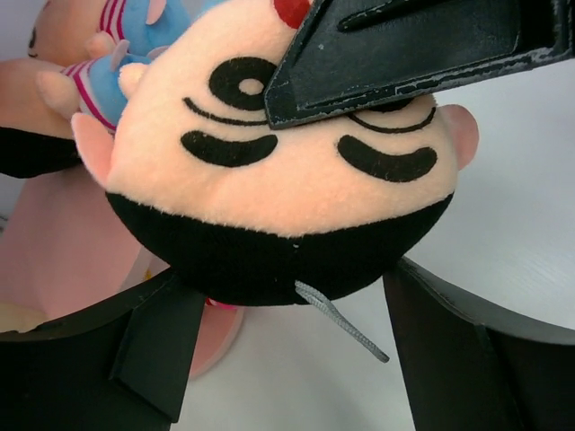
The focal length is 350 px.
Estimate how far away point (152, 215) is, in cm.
10.1
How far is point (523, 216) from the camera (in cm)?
36.1
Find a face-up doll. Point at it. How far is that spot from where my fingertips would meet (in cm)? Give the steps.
Where the fingertips would meet: at (294, 261), depth ~ 14.9 cm
Face-up doll: at (264, 215), depth ~ 10.0 cm
Ahead = object depth - fingertip depth = 10.0 - 14.9 = -4.9 cm
Right of the fingertips ~ -0.9 cm
Down from the fingertips ~ -1.9 cm
Total distance = sqrt(ahead**2 + right**2 + down**2) = sqrt((-4.9)**2 + (-0.9)**2 + (-1.9)**2) = 5.3 cm
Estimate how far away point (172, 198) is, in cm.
9.9
